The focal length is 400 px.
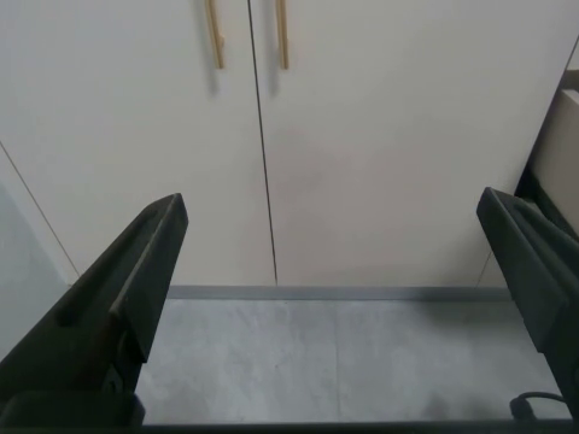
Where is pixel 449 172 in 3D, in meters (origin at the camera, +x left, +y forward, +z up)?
(-0.241, 0.582, 0.066)

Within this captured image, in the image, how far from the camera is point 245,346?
78.3 centimetres

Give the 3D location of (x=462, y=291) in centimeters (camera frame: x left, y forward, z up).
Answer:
(-36.5, 81.2, -15.6)

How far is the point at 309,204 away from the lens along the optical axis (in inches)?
24.89

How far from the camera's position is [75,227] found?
0.687 m

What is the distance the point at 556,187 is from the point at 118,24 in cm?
59.5

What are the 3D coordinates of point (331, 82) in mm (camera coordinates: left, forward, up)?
(-54, 501, 171)

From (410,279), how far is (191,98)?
0.501 meters

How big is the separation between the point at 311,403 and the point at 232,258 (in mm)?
294

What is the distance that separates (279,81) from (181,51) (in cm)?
12.3

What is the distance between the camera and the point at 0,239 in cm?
63.0

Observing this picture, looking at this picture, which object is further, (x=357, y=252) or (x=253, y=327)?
(x=253, y=327)

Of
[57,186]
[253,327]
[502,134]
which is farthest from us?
[253,327]

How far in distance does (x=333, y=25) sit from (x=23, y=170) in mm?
505

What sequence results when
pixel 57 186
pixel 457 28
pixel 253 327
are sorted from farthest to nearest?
1. pixel 253 327
2. pixel 57 186
3. pixel 457 28

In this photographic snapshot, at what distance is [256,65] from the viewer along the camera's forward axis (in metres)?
0.493

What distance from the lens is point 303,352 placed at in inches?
30.12

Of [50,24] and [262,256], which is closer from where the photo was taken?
[50,24]

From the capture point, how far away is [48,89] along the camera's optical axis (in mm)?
528

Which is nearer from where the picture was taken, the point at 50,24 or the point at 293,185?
the point at 50,24

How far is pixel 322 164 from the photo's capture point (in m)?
0.583

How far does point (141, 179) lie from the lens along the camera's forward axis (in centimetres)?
61.4

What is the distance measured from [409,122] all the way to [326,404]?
0.499 meters
